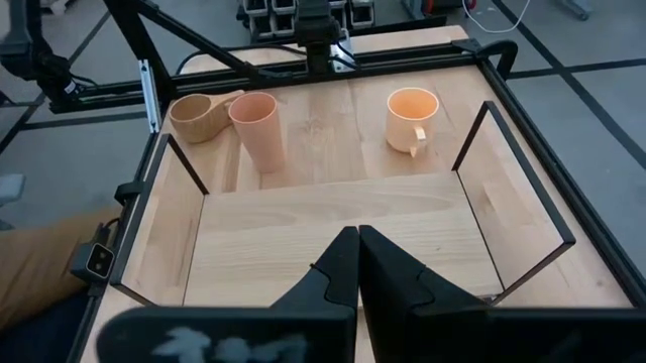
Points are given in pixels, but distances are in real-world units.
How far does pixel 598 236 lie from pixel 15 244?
1.089m

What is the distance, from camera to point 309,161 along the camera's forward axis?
1.997ft

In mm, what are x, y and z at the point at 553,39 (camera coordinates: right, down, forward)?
(1597, -1002, 2243)

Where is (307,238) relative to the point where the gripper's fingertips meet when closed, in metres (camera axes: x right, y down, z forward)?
(-0.034, 0.059, 0.351)

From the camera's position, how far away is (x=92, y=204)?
1.686 metres

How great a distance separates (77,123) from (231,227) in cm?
226.9

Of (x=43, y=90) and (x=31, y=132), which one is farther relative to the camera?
(x=31, y=132)

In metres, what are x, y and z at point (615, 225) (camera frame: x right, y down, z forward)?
(1.231, 0.176, 1.364)

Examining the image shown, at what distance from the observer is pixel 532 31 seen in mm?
2328

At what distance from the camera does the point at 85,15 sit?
10.325 feet

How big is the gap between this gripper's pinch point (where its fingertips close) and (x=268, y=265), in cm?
35.4

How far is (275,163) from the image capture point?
58.5 centimetres

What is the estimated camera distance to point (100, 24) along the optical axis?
9.897 feet

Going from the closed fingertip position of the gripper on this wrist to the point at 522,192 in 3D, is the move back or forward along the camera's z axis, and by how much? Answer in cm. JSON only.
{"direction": "forward", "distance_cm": 25.6}

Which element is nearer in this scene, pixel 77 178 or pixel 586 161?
pixel 586 161

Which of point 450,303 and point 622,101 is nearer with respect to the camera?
point 450,303

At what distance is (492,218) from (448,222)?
0.058 m

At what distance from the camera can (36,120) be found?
2.195m

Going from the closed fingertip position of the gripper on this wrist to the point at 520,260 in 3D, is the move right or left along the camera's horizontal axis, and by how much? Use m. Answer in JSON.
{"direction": "right", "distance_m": 0.225}

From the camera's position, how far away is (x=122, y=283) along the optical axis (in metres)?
0.302

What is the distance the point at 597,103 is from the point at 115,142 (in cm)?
282.7

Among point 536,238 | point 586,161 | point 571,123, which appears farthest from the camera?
point 571,123

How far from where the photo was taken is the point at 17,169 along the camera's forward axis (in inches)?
74.69

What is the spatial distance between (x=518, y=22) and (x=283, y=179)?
2677 mm

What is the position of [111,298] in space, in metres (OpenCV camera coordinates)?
(-0.313, 0.170, 0.476)

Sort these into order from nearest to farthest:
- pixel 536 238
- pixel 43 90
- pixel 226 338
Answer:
pixel 226 338
pixel 536 238
pixel 43 90

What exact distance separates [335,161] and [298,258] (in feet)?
0.726
